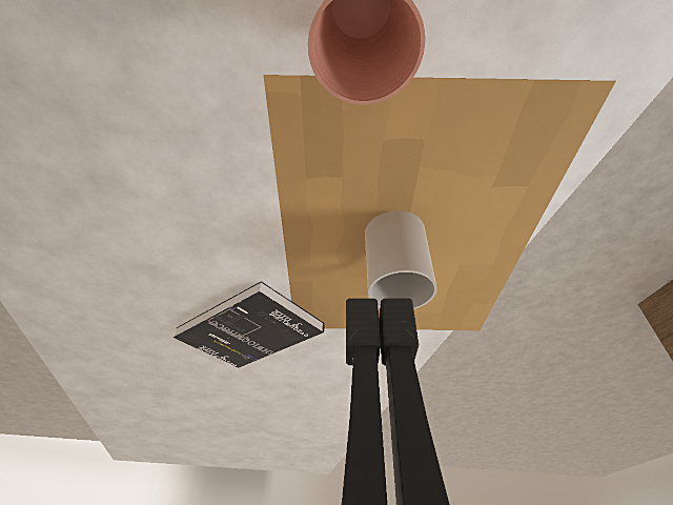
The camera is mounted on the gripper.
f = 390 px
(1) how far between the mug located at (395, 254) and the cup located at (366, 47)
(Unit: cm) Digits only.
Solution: 21.8
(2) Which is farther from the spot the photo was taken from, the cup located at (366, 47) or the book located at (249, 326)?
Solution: book
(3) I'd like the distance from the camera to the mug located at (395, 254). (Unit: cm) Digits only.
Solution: 45.4
